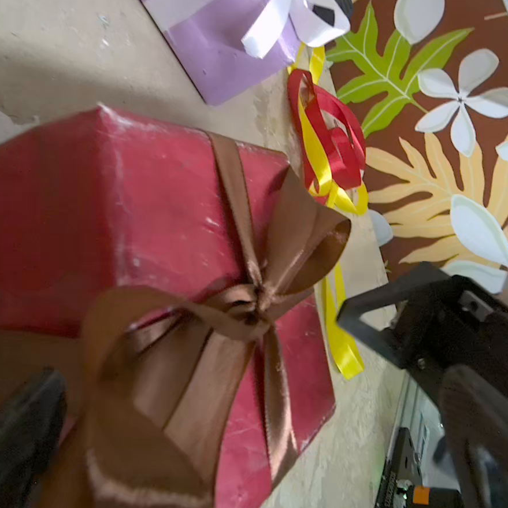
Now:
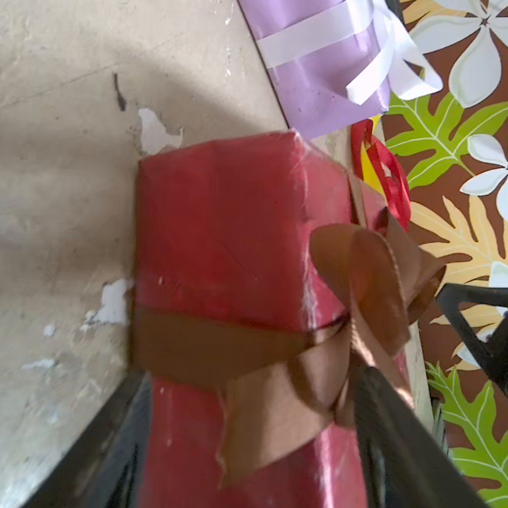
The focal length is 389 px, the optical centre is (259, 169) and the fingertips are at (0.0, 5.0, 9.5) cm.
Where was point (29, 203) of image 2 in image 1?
out of view
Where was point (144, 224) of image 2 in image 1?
out of view
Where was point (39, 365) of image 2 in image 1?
out of view
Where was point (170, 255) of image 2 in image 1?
[0, 265]
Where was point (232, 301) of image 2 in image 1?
[60, 310]
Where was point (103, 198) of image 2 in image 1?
out of view
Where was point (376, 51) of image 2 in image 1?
out of view
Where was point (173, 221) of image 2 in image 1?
out of view
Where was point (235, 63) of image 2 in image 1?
[115, 31]
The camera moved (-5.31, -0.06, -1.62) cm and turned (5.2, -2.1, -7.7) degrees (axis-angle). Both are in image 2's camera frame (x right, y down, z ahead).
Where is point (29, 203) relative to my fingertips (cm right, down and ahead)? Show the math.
In image 1: out of view, so can't triangulate
Depth by eye ≈ 12.8 cm
Right of the camera = (x − centre x) × depth ÷ focal length = (29 − 259) × 12.8 ÷ 389 = -7.6 cm
Down from the camera = (y − centre y) × depth ÷ focal length = (203 − 169) × 12.8 ÷ 389 = 1.1 cm
Offset = (right, down, depth) − fingertips = (-7.6, 1.1, 12.8) − (0.0, 5.0, 9.5) = (-7.6, -3.9, 3.3) cm
Between the fingers? no
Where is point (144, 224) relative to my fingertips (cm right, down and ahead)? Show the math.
In image 1: out of view, so can't triangulate
Depth by eye ≈ 15.9 cm
Right of the camera = (x − centre x) × depth ÷ focal length = (144 − 259) × 15.9 ÷ 389 = -4.7 cm
Down from the camera = (y − centre y) × depth ÷ focal length = (224 − 169) × 15.9 ÷ 389 = 2.2 cm
Offset = (right, down, depth) − fingertips = (-4.7, 2.2, 15.9) − (0.0, 5.0, 9.5) = (-4.7, -2.8, 6.4) cm
Between the fingers? no
